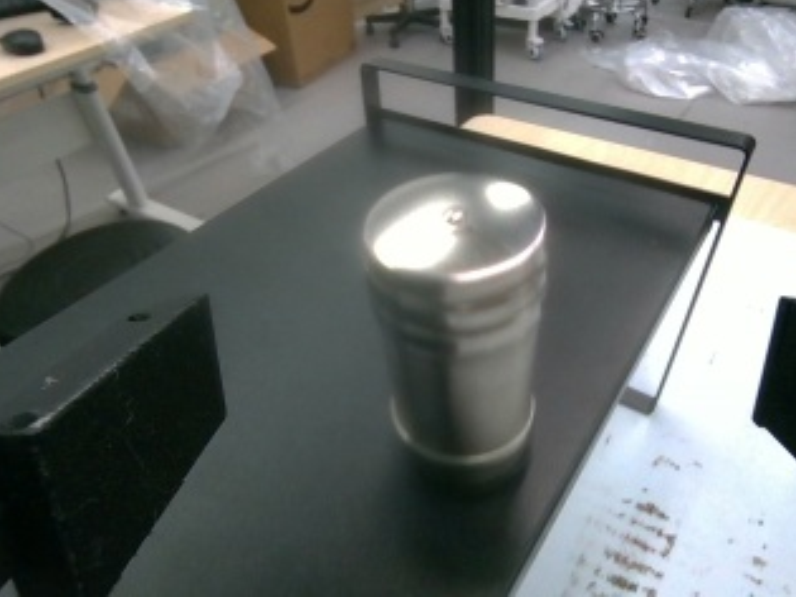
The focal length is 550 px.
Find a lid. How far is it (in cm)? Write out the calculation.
Pixel: (456, 223)
Edge pixels: (365, 227), (541, 239)
Size in pixels = √((541 - 365)² + (239 - 227)²) = 176 px
Actual size ≈ 3.7 cm
Distance from the camera = focal length · actual size / size in pixels = 550 · 3.7 / 176 = 11.6 cm
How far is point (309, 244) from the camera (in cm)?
24.7
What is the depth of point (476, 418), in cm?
13.5
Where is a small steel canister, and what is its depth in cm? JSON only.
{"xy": [456, 261], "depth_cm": 10.7}
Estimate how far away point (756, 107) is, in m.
2.047
